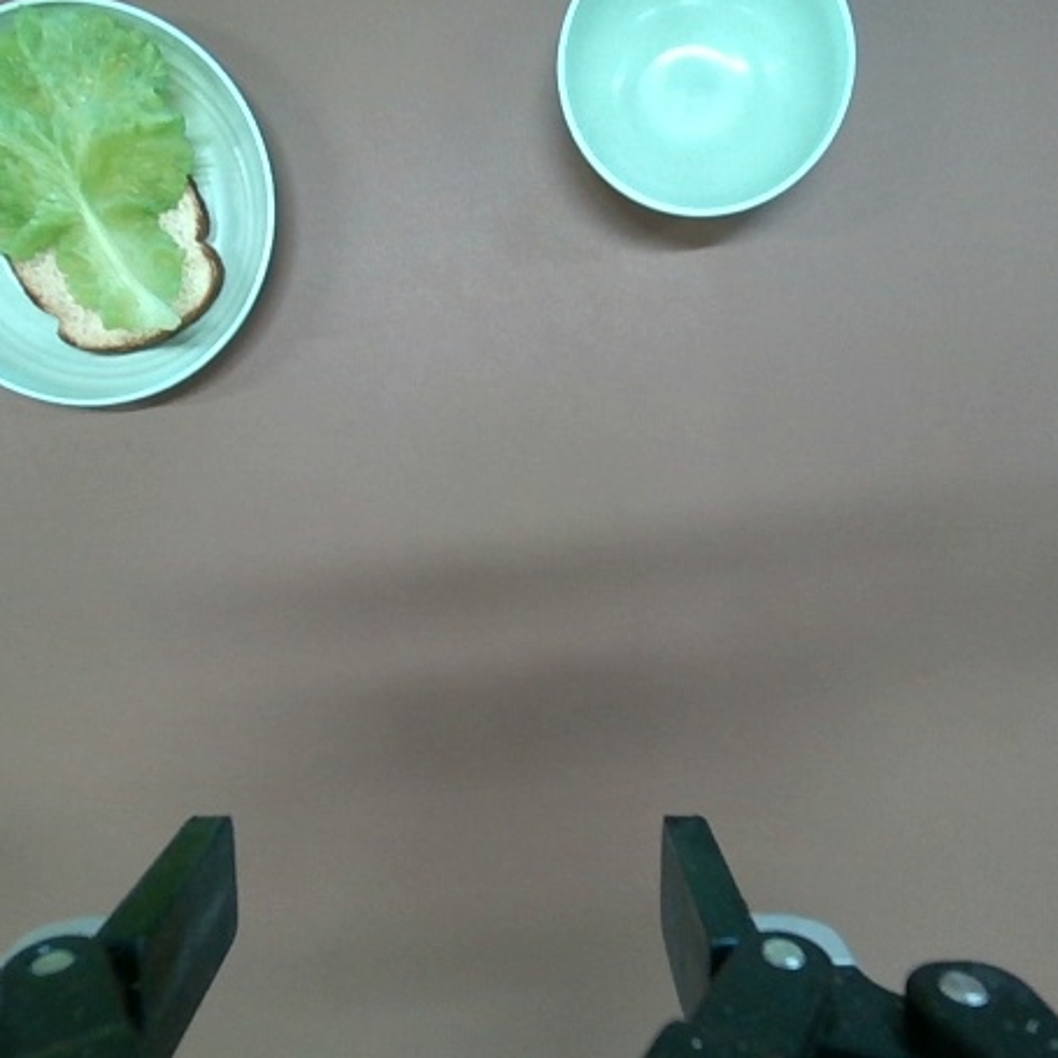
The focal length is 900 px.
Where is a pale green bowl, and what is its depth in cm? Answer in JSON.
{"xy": [708, 52], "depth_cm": 44.3}
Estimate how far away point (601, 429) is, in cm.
48.3
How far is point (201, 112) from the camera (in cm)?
45.5
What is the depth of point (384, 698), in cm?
50.5
